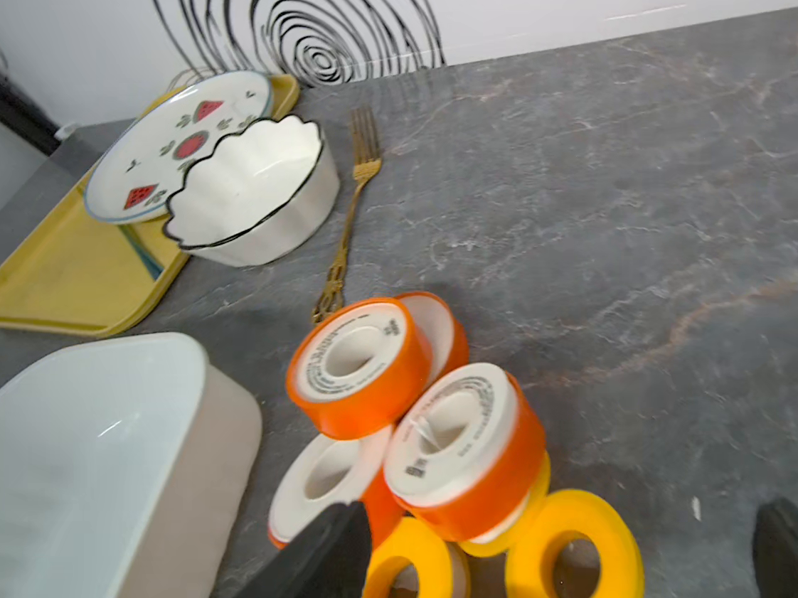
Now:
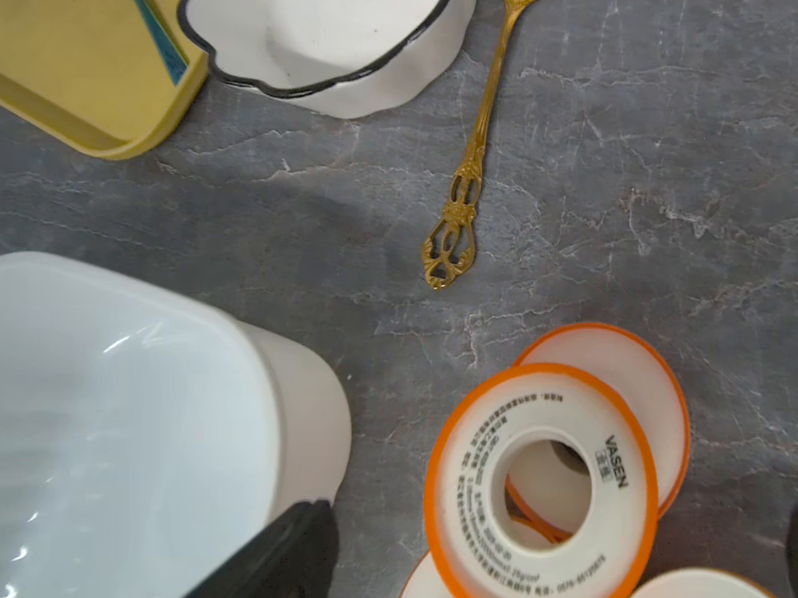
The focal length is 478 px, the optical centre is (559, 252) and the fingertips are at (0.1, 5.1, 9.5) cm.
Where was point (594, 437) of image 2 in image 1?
[383, 322]
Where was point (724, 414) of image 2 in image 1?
[493, 330]
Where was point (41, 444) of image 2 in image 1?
[36, 517]
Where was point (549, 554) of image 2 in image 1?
[354, 373]
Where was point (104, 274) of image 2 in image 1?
[109, 340]
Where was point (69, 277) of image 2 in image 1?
[90, 352]
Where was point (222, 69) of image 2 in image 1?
[185, 245]
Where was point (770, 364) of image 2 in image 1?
[515, 295]
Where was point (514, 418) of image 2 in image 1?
[341, 331]
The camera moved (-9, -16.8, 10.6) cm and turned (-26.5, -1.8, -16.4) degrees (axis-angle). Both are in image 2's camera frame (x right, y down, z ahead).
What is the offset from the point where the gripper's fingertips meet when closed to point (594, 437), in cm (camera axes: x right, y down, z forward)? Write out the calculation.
Same point in image 1: (383, 322)
Lens distortion: small
With the camera's turn undone = (383, 322) rotated by (26.5, 1.8, 16.4) degrees = (409, 44)
Parallax in y = 44 - 437 = -393 px
Pixels from centre = 44 - 252 = -208 px
Depth = (focal length * move down - pixels from centre * move ahead) / parallax = (478 * (-16.8) - (-208) * 10.6) / (-393) = (-8030.4 - (-2204.8)) / (-393) = -5825.6 / (-393) = 14.8 cm
Right of the camera ≈ 1.1 cm
Down from the camera ≈ 5.3 cm
Offset = (right, down, depth) - fingertips = (1.1, 5.3, 14.8) - (0.1, 5.1, 9.5) = (1.0, 0.2, 5.3) cm
Between the fingers? no
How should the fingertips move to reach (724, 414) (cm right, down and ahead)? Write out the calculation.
Same point in image 1: (493, 330)
Lens distortion: small
With the camera's turn undone = (493, 330) rotated by (26.5, 1.8, 16.4) degrees = (519, 86)
Parallax in y = 86 - 414 = -328 px
Pixels from centre = 86 - 252 = -166 px
Depth = (focal length * move down - pixels from centre * move ahead) / parallax = (478 * (-16.8) - (-166) * 10.6) / (-328) = (-8030.4 - (-1759.6)) / (-328) = -6270.8 / (-328) = 19.1 cm
Right of the camera ≈ 6.6 cm
Down from the camera ≈ 6.0 cm
Offset = (right, down, depth) - fingertips = (6.6, 6.0, 19.1) - (0.1, 5.1, 9.5) = (6.5, 0.9, 9.6) cm
Between the fingers? no
